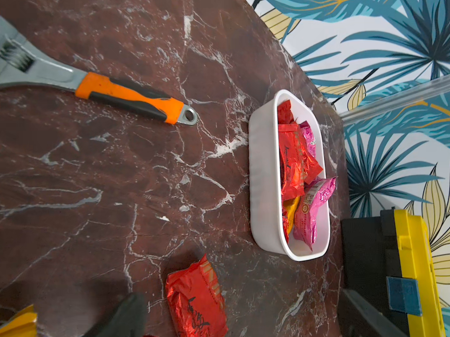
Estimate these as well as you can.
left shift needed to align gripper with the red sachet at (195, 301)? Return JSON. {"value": true}
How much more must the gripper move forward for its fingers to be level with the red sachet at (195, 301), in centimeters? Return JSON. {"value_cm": 8.3}
